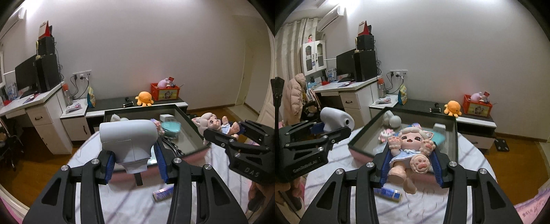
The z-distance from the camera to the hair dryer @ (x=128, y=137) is 3.4 inches.
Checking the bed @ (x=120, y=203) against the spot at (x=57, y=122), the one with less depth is the bed @ (x=120, y=203).
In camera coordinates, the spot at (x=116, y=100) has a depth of 50.7 inches.
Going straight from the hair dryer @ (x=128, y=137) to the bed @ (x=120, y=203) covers 7.5 inches.
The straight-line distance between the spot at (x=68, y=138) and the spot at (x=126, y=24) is 59.0 inches.
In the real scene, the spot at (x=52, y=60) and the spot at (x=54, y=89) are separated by 13.8 inches, point to point.
